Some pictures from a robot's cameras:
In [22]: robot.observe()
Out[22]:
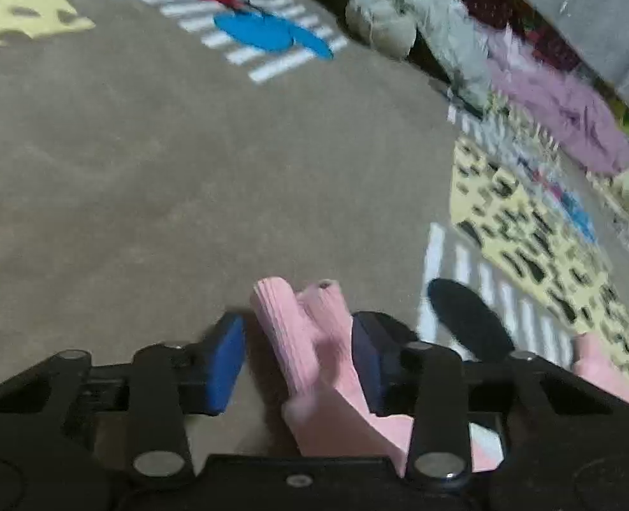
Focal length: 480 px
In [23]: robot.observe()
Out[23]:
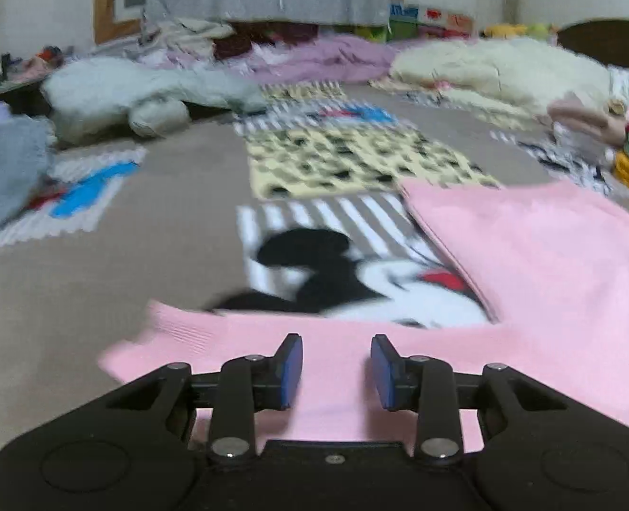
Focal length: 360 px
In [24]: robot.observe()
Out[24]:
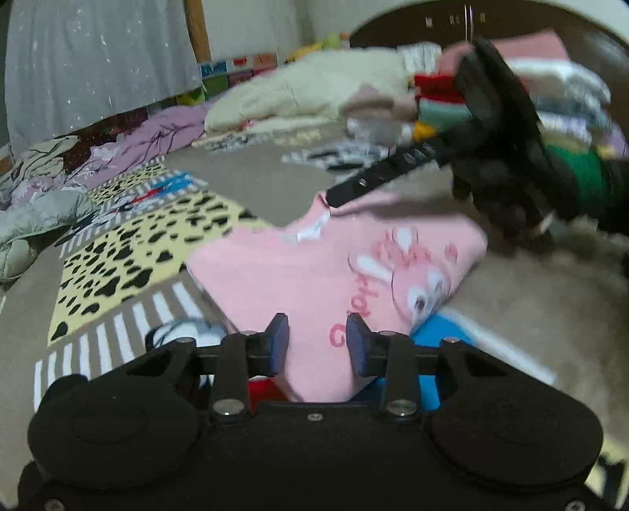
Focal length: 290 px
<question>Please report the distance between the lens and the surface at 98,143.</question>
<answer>109.7cm.</answer>
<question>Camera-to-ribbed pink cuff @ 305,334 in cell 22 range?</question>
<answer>16.3cm.</answer>
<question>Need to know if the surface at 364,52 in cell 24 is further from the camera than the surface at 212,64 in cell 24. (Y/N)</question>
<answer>N.</answer>
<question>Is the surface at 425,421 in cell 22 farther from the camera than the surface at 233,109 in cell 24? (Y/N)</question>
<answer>N.</answer>
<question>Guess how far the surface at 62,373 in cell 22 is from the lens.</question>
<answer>8.4cm.</answer>
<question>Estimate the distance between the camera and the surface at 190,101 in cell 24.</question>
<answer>142.5cm.</answer>
